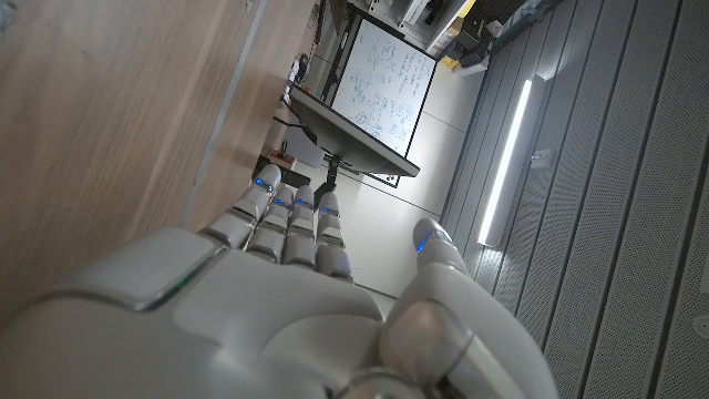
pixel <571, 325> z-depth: 1.21 m
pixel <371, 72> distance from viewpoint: 2.10 m
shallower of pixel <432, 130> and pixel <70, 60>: Pixel <70, 60>
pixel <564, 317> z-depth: 1.25 m
